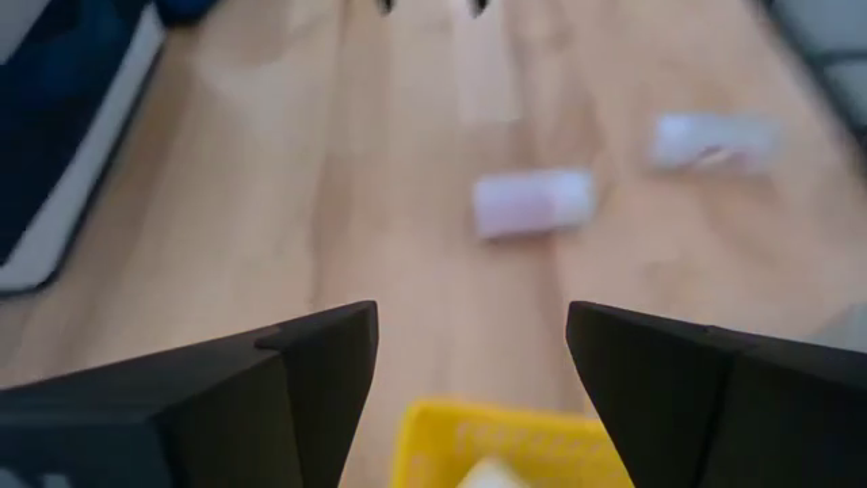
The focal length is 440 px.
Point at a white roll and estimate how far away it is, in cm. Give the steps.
Pixel: (531, 202)
Endpoints: (474, 209), (593, 194)
Size in the image = sqrt((593 - 474)**2 + (209 - 194)**2) = 120 px
Physical size ~ 6.5 cm
Depth = focal length * physical size / size in the image = 440 * 6.5 / 120 = 23.8 cm
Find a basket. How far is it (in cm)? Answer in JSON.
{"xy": [556, 448], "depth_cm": 15.5}
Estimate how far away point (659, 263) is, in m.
0.238
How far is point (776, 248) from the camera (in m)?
0.238
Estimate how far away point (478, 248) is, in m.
0.250
